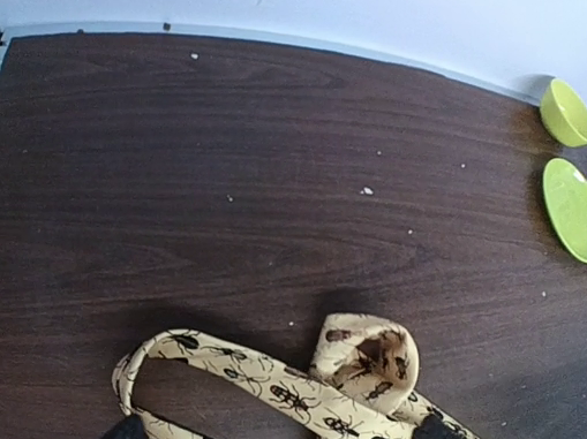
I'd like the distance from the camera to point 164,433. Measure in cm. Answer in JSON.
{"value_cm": 22.7}
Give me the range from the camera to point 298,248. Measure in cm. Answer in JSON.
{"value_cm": 31.5}
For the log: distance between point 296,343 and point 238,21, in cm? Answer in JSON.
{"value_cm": 34.0}
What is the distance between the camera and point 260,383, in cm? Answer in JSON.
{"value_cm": 25.0}
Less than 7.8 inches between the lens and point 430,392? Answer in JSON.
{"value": false}
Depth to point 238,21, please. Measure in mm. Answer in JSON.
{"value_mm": 392}
